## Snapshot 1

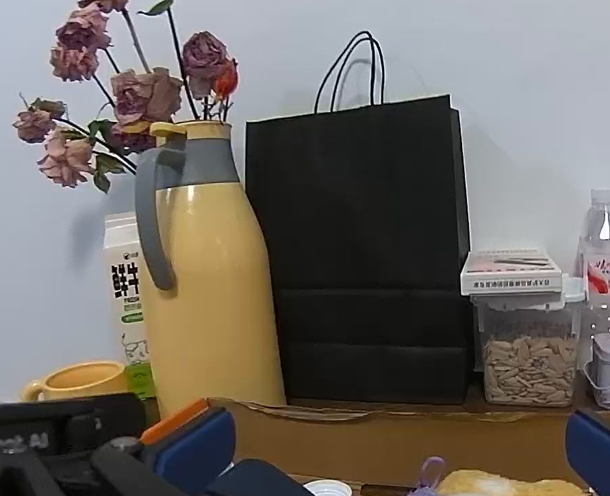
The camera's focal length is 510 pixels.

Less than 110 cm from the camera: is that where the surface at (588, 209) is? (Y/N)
Y.
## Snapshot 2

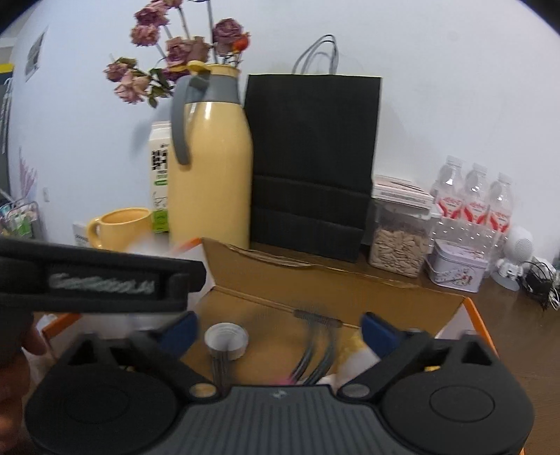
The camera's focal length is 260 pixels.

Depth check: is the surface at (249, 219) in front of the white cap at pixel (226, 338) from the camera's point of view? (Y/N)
N.
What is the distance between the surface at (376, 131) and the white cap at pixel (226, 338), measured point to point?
The distance is about 36.5 cm.
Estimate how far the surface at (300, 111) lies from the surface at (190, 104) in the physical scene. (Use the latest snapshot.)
That's roughly 19.1 cm.
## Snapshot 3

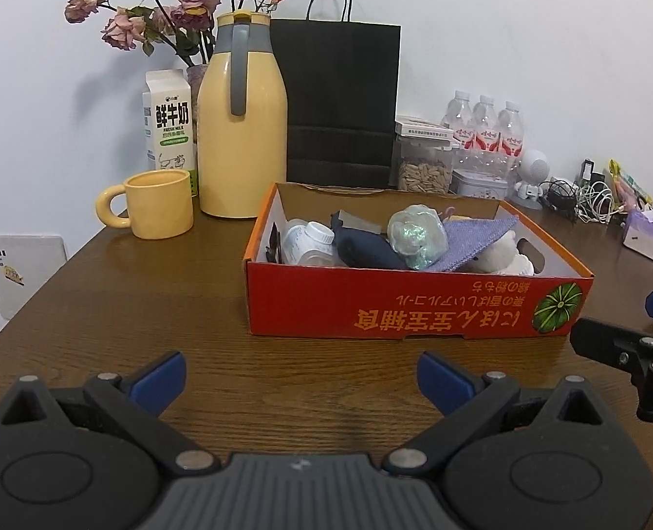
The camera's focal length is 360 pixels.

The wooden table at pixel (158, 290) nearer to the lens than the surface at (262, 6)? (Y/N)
Y.
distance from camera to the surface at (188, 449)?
Approximately 6.0 cm.
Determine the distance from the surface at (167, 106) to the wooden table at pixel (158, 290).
Roughly 35.1 cm in a straight line.
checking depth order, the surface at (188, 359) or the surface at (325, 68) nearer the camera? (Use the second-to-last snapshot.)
The closer one is the surface at (188, 359).
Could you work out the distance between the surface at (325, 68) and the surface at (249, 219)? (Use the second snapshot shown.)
Straight line: 36.6 cm.
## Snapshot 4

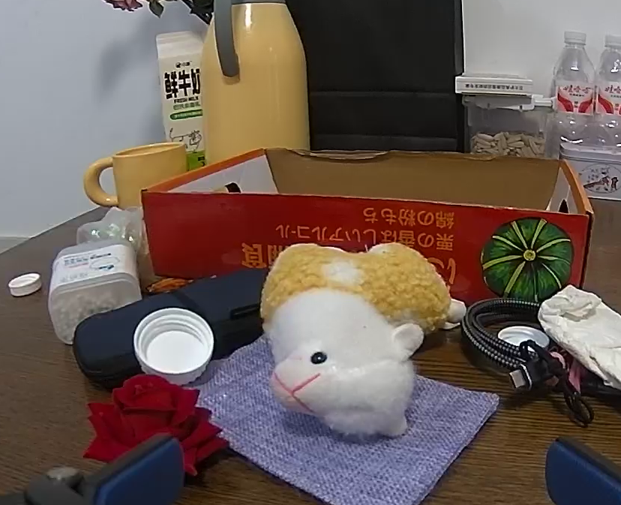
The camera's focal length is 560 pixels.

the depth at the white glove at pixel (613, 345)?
25.5 cm from the camera.
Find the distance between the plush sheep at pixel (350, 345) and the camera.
The depth is 23.1 cm.
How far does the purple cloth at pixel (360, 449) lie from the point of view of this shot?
Its depth is about 22.9 cm.
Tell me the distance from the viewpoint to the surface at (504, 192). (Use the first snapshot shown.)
I'd estimate 58.9 cm.
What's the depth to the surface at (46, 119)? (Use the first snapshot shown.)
About 65.7 cm from the camera.
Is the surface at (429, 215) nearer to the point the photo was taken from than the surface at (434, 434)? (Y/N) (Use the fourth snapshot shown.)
N.
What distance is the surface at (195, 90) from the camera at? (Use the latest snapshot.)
Roughly 79.4 cm.
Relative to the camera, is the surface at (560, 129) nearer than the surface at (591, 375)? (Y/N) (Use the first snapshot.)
N.
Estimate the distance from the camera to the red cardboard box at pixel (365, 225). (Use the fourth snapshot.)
36.7 cm, roughly.
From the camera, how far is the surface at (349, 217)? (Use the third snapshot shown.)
The depth is 38.7 cm.
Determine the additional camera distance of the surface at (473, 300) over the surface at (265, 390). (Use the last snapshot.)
My estimate is 8.2 cm.
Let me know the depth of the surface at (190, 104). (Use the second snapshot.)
31.8 cm.
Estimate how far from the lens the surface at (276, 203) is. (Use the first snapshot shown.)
Roughly 60.0 cm.
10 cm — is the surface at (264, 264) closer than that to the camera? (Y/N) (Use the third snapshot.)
N.
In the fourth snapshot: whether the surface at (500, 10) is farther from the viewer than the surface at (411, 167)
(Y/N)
Y.
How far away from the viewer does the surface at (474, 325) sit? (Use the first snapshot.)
That's 52.6 cm.
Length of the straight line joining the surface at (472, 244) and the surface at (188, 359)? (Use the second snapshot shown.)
Looks like 53.2 cm.
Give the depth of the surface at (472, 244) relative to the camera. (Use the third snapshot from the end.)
I'd estimate 42.5 cm.
